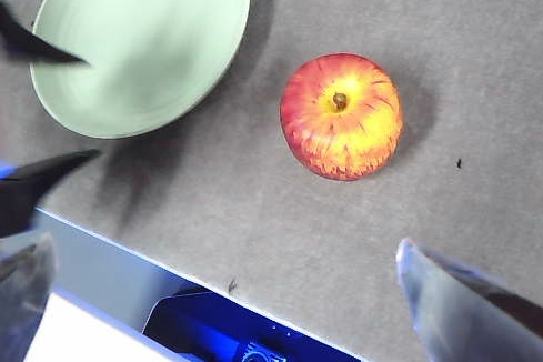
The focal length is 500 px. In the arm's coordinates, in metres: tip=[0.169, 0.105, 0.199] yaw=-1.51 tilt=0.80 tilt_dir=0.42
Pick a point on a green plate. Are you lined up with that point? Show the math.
Green plate: at (149, 4)
Where the gripper would land, going straight down: (337, 307)
Gap right in the image ≈ -0.144 m
Gap up in the image ≈ 0.254 m
Image right, in the arm's axes = (cos(yaw), sin(yaw)) = (cos(-1.51), sin(-1.51)) = (0.061, -0.998)
Image up, in the arm's axes = (-sin(yaw), cos(yaw)) = (0.998, 0.061)
Move = gap right × image right + gap up × image up = -0.144 × (0.061, -0.998) + 0.254 × (0.998, 0.061) = (0.245, 0.159) m
Goal = tip + move = (0.169, 0.105) + (0.245, 0.159) = (0.414, 0.264) m
Length of the move = √(0.245² + 0.159²) = 0.292 m
Lined up (within 0.02 m)? 0.292 ≥ 0.02, so no
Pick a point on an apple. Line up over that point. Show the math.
Apple: at (341, 112)
Where the gripper would land, going straight down: (337, 307)
Gap right in the image ≈ 0.019 m
Gap up in the image ≈ 0.098 m
Image right, in the arm's axes = (cos(yaw), sin(yaw)) = (cos(-1.51), sin(-1.51)) = (0.061, -0.998)
Image up, in the arm's axes = (-sin(yaw), cos(yaw)) = (0.998, 0.061)
Move = gap right × image right + gap up × image up = 0.019 × (0.061, -0.998) + 0.098 × (0.998, 0.061) = (0.099, -0.013) m
Goal = tip + move = (0.169, 0.105) + (0.099, -0.013) = (0.268, 0.092) m
Length of the move = √(0.099² + (-0.013)²) = 0.100 m
Lined up before the move (within 0.02 m)? 0.100 ≥ 0.02, so no
